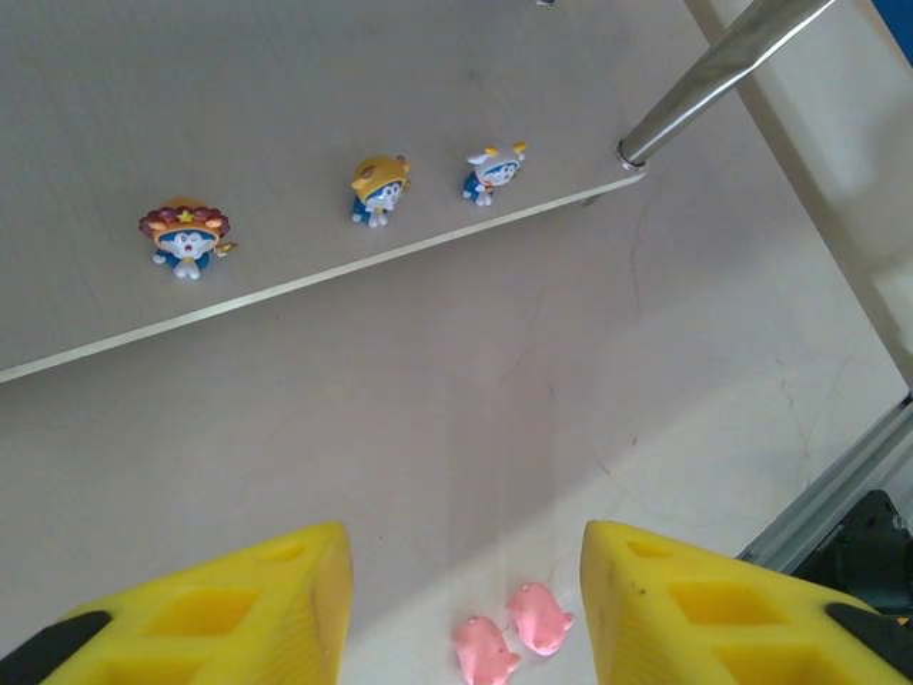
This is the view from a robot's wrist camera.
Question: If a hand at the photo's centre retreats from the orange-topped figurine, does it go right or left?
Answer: right

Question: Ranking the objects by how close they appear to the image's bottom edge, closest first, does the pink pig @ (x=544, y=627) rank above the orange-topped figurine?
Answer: yes

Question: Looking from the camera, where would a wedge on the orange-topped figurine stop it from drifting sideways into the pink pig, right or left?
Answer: right

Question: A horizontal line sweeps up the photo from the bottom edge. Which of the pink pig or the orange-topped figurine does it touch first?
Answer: the pink pig

